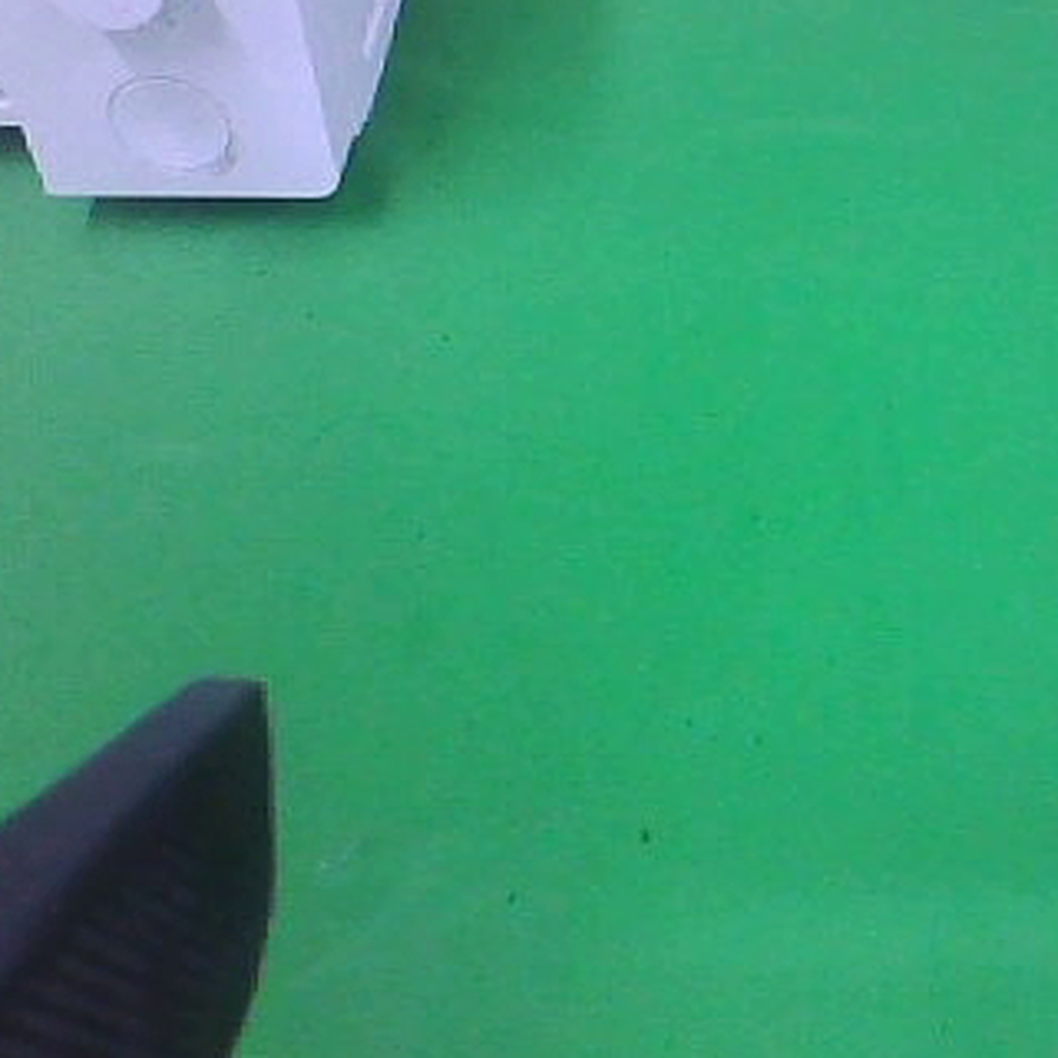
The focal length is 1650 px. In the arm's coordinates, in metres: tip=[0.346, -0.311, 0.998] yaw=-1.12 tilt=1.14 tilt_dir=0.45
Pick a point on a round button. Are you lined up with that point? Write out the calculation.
Round button: at (166, 120)
Spot straight below the gripper: below the picture
Offset right in the picture ~ -0.165 m
Offset up in the picture ~ 0.341 m
Picture right, in the arm's axes = (cos(yaw), sin(yaw)) = (cos(-1.12), sin(-1.12)) = (0.436, -0.900)
Picture up, in the arm's axes = (-sin(yaw), cos(yaw)) = (0.900, 0.436)
Move = offset right * picture right + offset up * picture up = -0.165 * (0.436, -0.900) + 0.341 * (0.900, 0.436) = (0.235, 0.297) m
New position = tip + move = (0.346, -0.311) + (0.235, 0.297) = (0.581, -0.014) m
Length of the move = sqrt(0.235**2 + 0.297**2) = 0.379 m
Lined up (within 0.02 m)? 0.379 >= 0.02, so no
